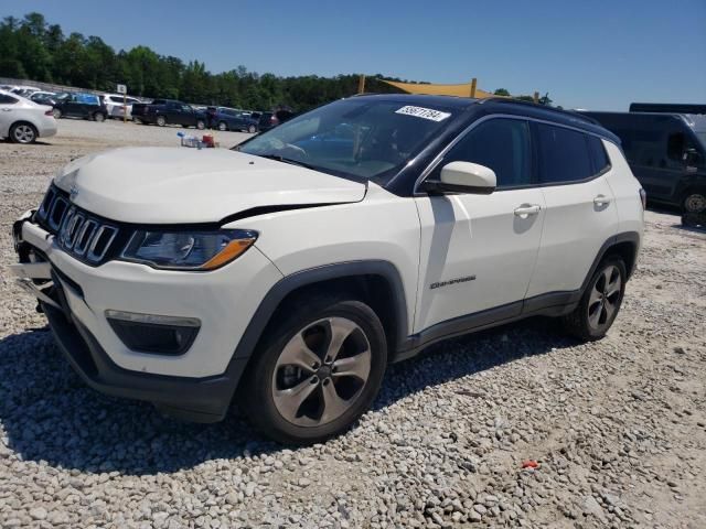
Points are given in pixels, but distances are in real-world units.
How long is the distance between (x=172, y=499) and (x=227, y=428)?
0.57 metres

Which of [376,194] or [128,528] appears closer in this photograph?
[128,528]

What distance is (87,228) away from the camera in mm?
2494

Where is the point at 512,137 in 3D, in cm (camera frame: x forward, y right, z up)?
(365, 103, 82)

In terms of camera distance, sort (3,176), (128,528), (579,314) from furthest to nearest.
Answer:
(3,176) > (579,314) > (128,528)

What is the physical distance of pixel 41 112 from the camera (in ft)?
48.1

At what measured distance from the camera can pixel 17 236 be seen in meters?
3.13

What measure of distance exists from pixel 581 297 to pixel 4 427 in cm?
386

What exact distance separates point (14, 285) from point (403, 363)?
3.14 metres

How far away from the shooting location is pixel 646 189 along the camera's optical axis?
1369 centimetres

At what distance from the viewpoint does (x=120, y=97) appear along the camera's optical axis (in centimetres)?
3534

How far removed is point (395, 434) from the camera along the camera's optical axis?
3031 millimetres

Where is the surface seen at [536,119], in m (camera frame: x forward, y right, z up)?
(3.85, 1.25, 0.98)

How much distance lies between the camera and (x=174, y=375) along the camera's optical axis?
2383mm

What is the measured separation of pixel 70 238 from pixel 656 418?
359 cm

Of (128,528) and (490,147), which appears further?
(490,147)

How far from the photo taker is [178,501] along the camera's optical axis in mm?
2387

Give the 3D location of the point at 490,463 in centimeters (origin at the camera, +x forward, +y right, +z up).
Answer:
(293, 71, -103)

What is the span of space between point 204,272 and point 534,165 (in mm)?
2442

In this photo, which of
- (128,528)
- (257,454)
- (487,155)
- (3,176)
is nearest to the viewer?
(128,528)

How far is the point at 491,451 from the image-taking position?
3.04 meters

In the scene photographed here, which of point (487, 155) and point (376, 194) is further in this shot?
point (487, 155)

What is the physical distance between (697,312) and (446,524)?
480 cm
